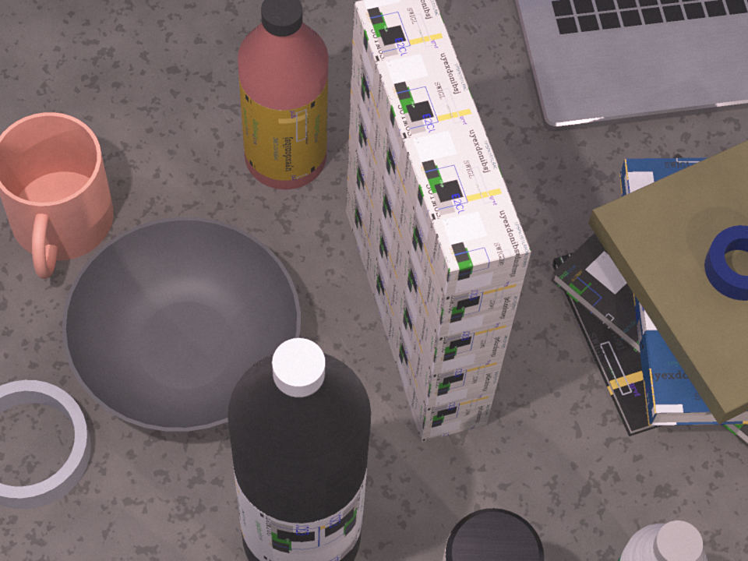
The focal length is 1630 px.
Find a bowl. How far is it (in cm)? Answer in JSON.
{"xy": [176, 320], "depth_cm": 127.7}
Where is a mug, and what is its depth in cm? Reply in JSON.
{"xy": [52, 174], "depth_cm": 133.3}
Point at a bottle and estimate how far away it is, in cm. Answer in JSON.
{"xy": [300, 455], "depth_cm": 96.7}
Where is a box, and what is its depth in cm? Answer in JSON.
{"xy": [430, 215], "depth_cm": 100.5}
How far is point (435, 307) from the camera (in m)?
1.057
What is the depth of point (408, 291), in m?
1.138
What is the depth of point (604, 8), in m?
1.417
